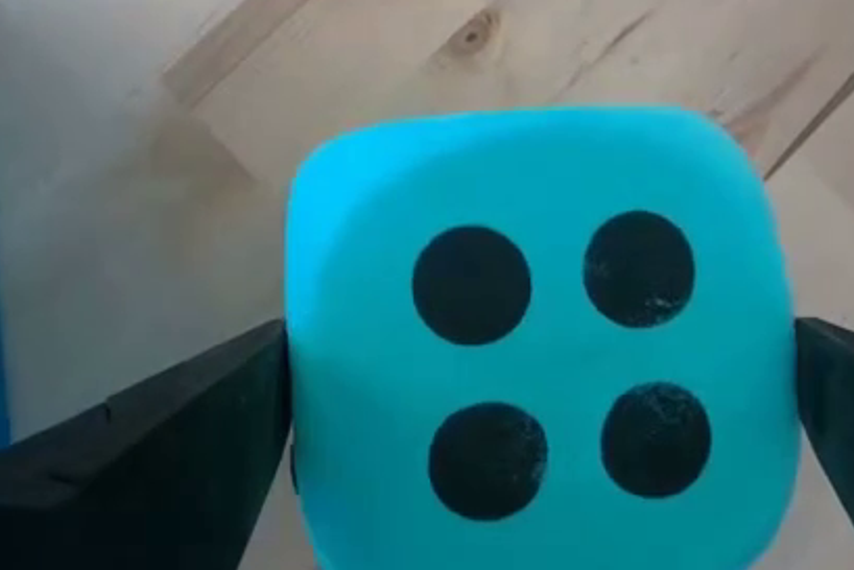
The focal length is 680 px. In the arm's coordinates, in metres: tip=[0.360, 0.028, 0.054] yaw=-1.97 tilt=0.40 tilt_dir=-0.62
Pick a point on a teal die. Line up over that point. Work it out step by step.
Teal die: pixel (543, 345)
Spot straight below the gripper: (548, 342)
Offset right in the image ~ -0.003 m
Offset up in the image ~ 0.001 m
Image right, in the arm's axes = (cos(yaw), sin(yaw)) = (cos(-1.97), sin(-1.97)) = (-0.389, -0.921)
Image up, in the arm's axes = (-sin(yaw), cos(yaw)) = (0.921, -0.389)
Move = offset right * image right + offset up * image up = -0.003 * (-0.389, -0.921) + 0.001 * (0.921, -0.389) = (0.002, 0.002) m
Goal = tip + move = (0.360, 0.028) + (0.002, 0.002) = (0.362, 0.030) m
Length of the move = sqrt(0.002**2 + 0.002**2) = 0.003 m
Lined up to begin with (within 0.02 m)? 0.003 < 0.02, so yes
